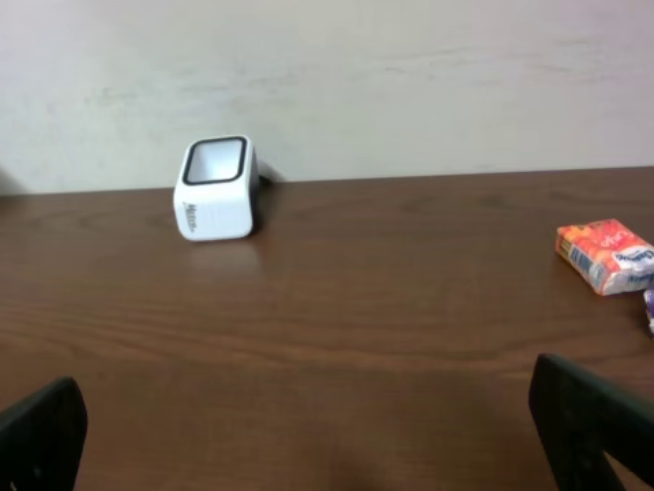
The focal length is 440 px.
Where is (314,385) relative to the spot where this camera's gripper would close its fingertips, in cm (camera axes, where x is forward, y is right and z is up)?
(22.3, -0.3, -6.6)

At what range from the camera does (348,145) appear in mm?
606

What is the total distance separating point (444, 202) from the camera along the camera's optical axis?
54.1cm

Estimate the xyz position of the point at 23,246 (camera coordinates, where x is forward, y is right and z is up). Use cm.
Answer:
(55.1, -40.0, -0.1)

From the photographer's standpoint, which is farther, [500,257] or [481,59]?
[481,59]

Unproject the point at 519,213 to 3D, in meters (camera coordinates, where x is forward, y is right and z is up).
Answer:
(0.504, 0.212, 0.035)

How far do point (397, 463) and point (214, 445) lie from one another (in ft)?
0.38

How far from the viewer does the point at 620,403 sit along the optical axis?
2.97 inches

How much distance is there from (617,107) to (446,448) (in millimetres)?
479

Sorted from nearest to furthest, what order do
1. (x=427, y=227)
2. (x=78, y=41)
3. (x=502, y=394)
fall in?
(x=502, y=394)
(x=427, y=227)
(x=78, y=41)

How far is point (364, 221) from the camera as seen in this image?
519 mm

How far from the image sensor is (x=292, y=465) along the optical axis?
0.27 metres

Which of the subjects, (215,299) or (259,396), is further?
(215,299)

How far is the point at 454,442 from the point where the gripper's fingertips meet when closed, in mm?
213

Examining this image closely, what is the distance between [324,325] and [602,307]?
220 millimetres

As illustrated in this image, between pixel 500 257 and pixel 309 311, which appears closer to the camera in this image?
pixel 309 311

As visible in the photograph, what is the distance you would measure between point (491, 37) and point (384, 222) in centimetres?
24.6

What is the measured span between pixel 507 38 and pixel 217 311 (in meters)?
0.44

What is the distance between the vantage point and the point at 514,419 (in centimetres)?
28.3

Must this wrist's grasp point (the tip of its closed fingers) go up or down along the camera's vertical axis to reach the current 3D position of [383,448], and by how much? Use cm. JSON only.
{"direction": "down", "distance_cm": 8.9}

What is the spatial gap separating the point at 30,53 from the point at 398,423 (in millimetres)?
675

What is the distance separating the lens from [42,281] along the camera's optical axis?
0.47 meters

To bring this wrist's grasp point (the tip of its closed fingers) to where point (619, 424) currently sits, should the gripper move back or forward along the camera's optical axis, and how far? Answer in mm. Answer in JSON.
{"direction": "back", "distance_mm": 22}

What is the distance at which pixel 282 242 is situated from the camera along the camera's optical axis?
1.626 ft

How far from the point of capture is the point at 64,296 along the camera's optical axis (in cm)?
44.2

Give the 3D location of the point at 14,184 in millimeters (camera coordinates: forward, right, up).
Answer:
(711, -534, 104)

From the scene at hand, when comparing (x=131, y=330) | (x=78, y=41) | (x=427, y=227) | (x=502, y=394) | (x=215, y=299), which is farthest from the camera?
(x=78, y=41)
